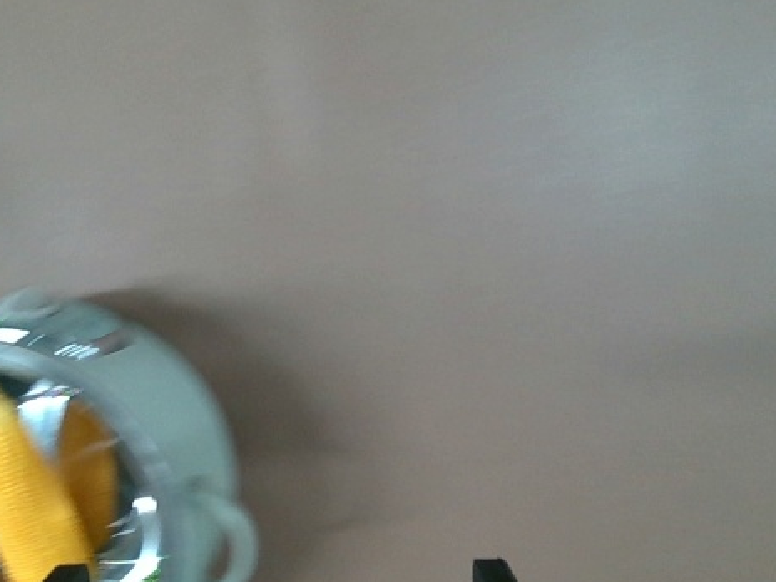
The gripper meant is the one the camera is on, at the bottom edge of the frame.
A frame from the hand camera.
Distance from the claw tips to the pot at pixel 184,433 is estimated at twenty-six centimetres.
